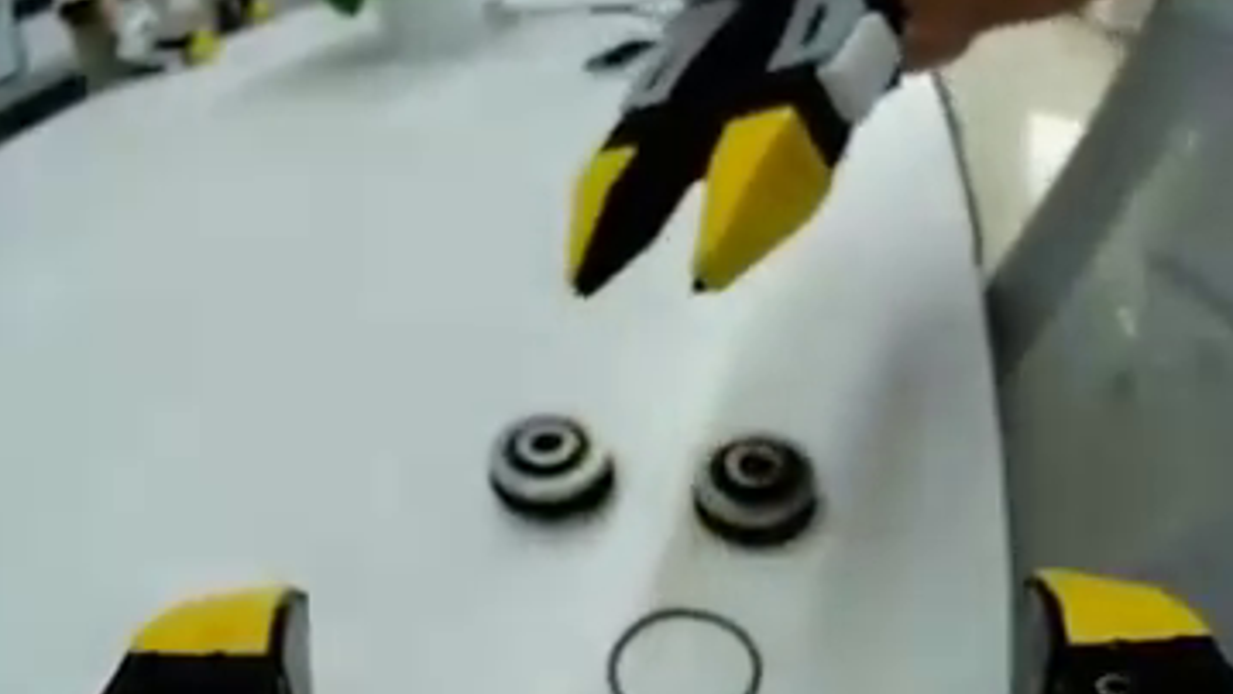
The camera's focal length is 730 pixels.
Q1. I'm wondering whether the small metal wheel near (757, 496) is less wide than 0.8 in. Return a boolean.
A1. false

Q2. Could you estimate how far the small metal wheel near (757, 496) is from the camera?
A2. 0.228 m

